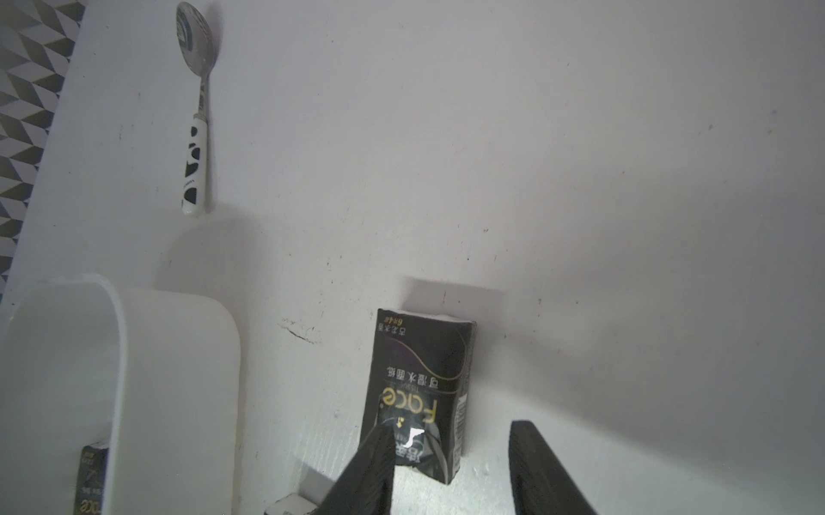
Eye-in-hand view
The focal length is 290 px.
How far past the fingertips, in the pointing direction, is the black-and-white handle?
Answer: about 7.2 in
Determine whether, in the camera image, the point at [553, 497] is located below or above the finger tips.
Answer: below
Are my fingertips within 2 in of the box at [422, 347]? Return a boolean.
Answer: true
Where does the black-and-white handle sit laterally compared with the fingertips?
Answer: left: 7.6 in
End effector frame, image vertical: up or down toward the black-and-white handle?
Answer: up
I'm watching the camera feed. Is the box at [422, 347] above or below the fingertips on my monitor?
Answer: above
